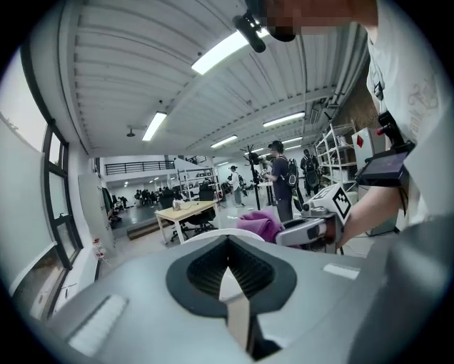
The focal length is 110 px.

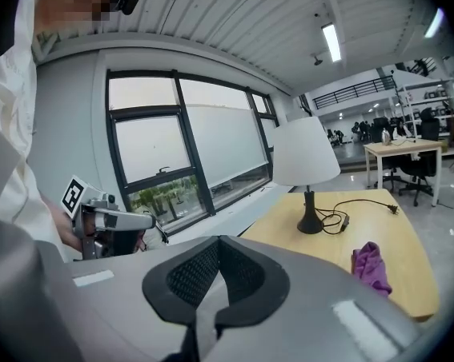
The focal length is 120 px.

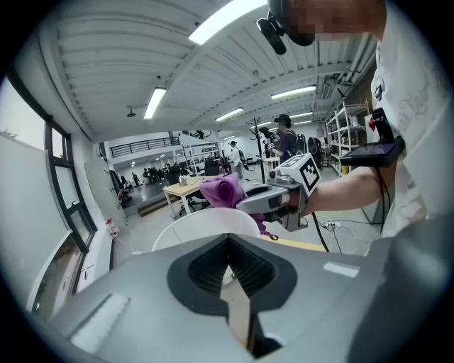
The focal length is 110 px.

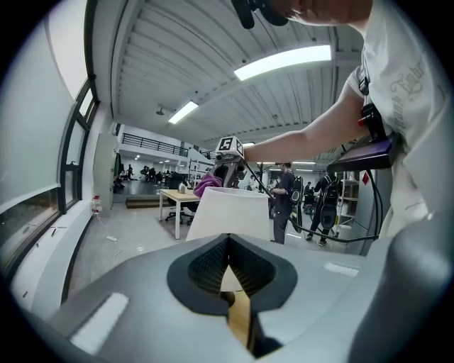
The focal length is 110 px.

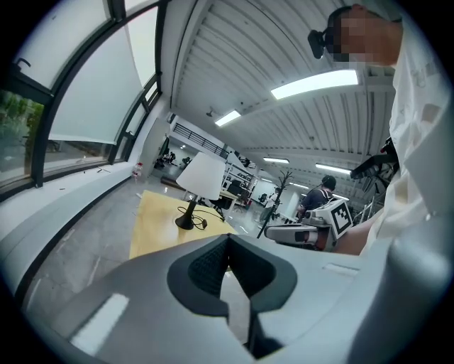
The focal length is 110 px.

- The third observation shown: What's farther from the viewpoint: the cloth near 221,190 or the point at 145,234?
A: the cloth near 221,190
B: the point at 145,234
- B
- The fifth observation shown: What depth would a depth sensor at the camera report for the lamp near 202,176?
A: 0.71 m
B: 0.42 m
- B
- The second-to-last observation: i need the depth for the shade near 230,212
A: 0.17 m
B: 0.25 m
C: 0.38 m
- A
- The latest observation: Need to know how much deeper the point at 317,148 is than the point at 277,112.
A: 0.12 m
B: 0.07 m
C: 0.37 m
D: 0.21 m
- C
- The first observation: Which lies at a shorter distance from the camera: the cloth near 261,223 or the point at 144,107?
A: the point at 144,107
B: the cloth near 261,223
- B
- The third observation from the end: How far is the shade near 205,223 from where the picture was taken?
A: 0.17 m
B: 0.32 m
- A
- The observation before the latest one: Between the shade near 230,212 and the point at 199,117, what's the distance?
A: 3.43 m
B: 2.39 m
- A
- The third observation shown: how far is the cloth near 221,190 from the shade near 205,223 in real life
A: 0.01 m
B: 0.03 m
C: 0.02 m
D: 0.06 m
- D
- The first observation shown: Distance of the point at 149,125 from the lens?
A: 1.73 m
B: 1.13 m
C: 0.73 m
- A
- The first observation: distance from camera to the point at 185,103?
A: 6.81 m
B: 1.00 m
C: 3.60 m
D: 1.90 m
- D
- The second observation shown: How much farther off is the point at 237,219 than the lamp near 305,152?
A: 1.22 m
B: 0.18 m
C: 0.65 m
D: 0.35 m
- A
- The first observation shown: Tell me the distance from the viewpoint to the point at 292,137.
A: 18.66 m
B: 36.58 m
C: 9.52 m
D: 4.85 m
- D
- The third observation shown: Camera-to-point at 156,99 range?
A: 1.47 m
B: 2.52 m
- A
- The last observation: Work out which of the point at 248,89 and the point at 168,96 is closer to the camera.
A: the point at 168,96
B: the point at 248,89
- B
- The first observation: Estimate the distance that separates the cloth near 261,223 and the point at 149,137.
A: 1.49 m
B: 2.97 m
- B
